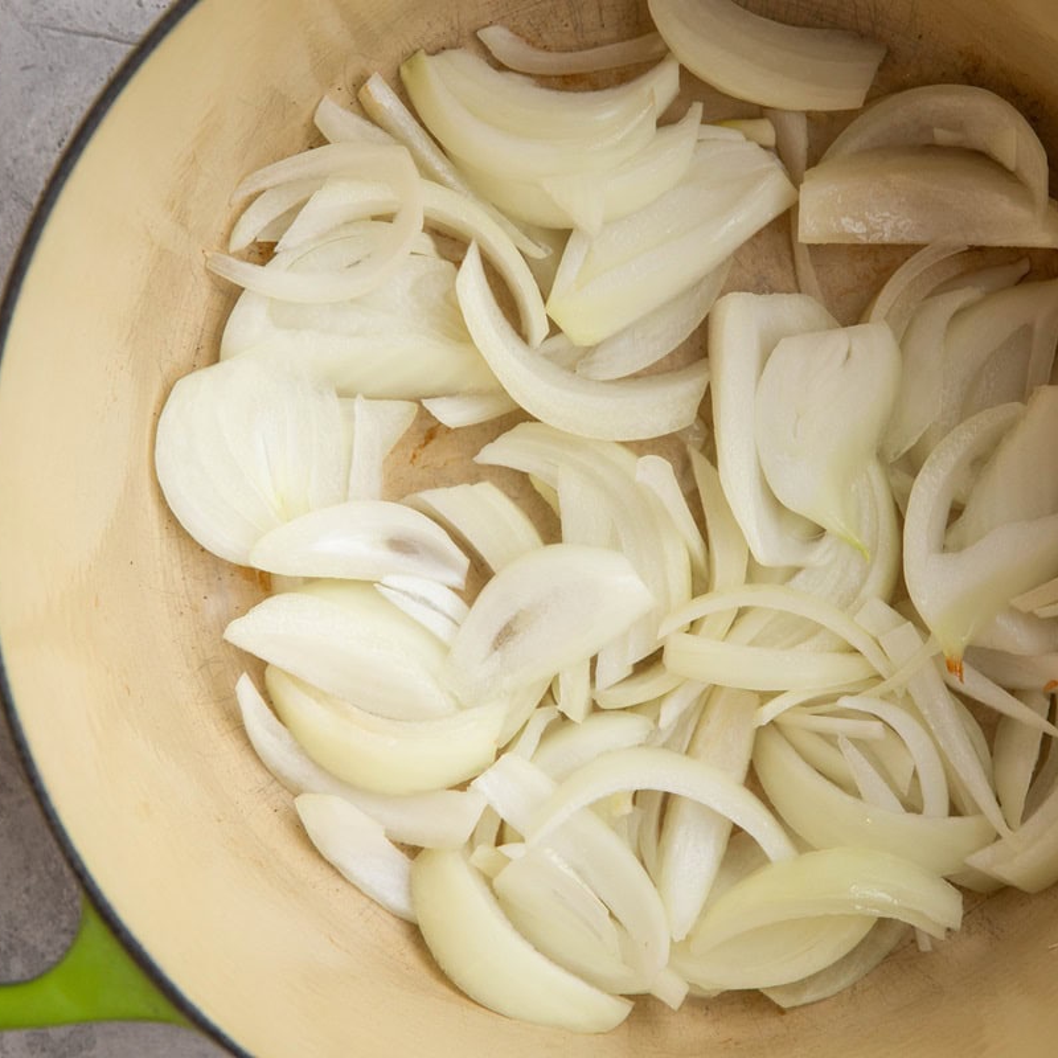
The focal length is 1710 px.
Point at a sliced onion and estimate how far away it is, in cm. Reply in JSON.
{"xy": [734, 411], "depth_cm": 36.0}
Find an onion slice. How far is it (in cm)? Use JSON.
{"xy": [573, 389], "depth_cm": 36.3}
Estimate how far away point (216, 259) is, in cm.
35.6
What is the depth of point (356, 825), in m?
0.357
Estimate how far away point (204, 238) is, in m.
0.358
